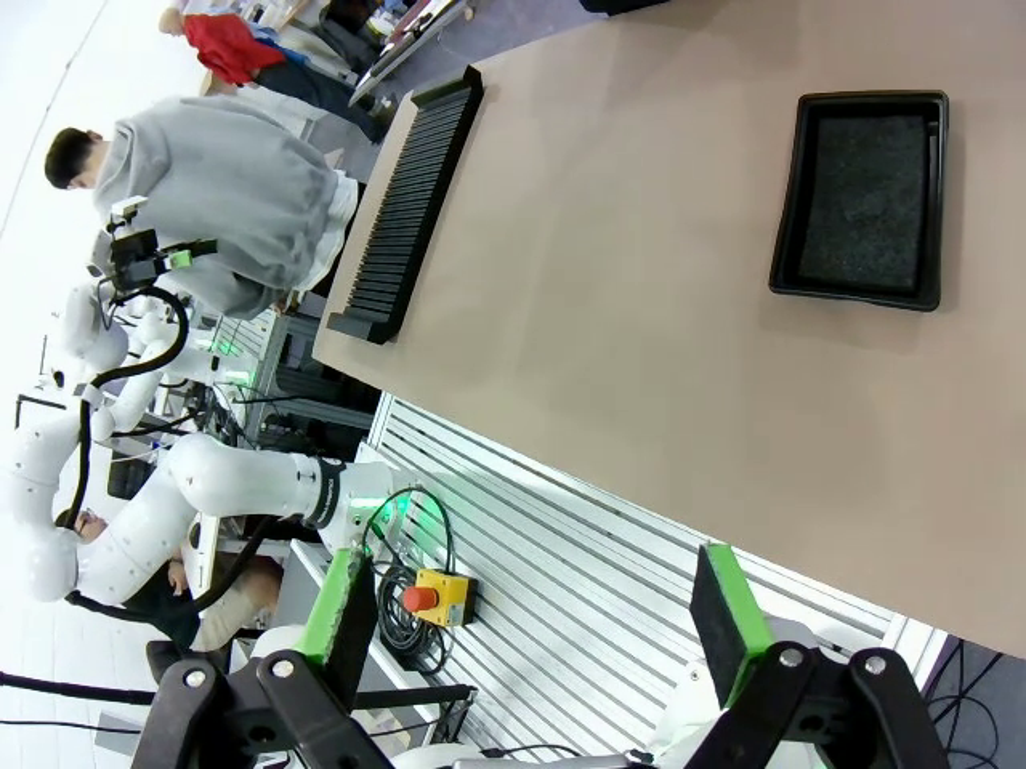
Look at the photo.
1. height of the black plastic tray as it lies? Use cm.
around 3.2 centimeters
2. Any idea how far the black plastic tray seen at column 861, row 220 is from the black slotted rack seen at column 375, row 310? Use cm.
around 71.1 centimeters
